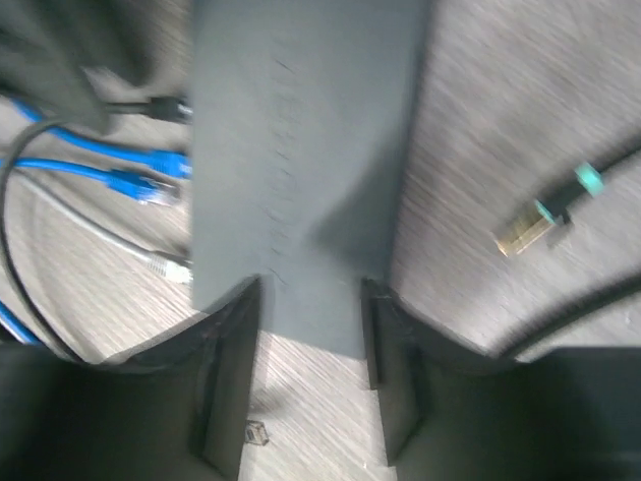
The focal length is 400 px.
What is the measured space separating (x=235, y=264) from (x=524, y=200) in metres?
0.133

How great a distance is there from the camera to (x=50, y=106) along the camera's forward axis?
0.165 metres

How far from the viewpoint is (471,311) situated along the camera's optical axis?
7.30 inches

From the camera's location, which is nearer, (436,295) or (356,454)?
(436,295)

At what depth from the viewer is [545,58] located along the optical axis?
14.9cm

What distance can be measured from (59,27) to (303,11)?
3.61 inches

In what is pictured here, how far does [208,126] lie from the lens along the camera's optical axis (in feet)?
0.592

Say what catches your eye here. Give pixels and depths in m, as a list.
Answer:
- switch (297, 149): 0.167 m
- barrel plug (548, 209): 0.153 m

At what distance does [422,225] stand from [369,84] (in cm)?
6.7

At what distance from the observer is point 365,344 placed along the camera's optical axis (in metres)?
0.174

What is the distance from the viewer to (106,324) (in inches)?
11.13

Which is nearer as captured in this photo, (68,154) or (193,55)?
(193,55)

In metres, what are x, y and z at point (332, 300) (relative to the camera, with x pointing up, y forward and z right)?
(-0.027, 0.180, 0.005)

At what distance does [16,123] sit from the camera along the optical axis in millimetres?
260

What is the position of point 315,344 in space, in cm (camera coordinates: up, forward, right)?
(-4.9, 19.0, -0.2)

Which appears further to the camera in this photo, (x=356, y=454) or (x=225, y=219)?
(x=356, y=454)

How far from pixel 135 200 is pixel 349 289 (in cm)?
14.8

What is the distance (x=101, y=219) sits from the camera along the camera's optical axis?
0.846 ft
